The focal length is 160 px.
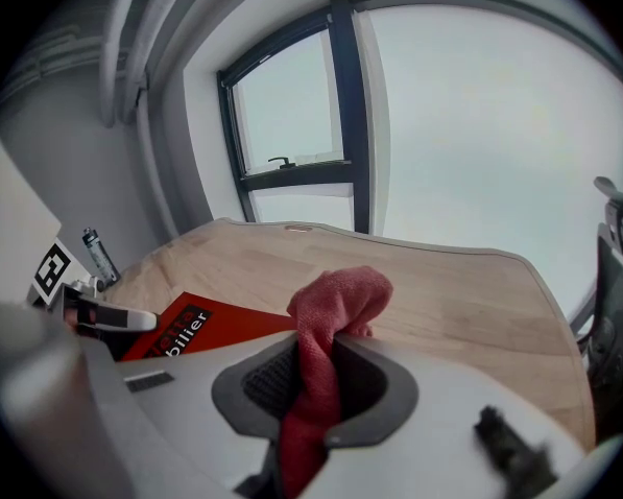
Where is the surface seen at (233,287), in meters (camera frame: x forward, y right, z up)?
(0.295, -0.158, -0.076)

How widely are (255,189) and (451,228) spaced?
1213 mm

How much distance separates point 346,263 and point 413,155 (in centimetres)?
59.6

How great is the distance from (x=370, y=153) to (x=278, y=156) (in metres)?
0.605

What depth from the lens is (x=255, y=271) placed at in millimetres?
335

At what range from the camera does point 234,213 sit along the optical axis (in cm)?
111.9

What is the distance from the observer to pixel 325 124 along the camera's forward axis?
67.4 cm

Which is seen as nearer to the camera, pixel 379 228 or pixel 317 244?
pixel 317 244

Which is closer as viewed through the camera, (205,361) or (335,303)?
(205,361)

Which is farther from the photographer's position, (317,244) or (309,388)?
(317,244)

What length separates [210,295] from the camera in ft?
0.918

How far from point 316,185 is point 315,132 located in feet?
0.941

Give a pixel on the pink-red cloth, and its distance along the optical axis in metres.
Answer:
(331, 311), 0.093 metres

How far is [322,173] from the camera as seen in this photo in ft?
2.443

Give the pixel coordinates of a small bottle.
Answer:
(99, 257)

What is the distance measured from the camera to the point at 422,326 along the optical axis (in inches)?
6.47

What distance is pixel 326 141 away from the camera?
719 millimetres

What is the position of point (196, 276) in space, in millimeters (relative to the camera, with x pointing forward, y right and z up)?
(355, -296, -67)

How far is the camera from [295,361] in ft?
0.279
